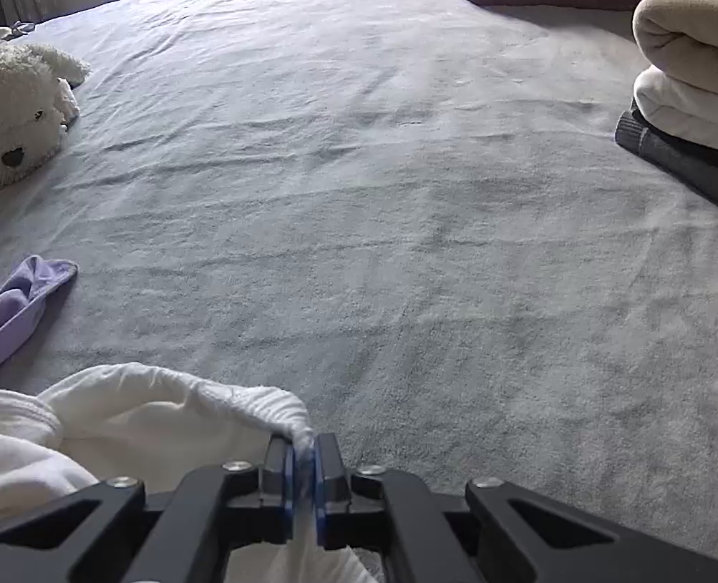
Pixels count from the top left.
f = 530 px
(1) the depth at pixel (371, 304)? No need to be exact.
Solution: About 25 centimeters.
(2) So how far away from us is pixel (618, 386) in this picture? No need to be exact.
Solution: About 21 centimeters.
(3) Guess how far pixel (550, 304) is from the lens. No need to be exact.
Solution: About 25 centimeters.
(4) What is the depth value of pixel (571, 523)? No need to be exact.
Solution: About 7 centimeters.
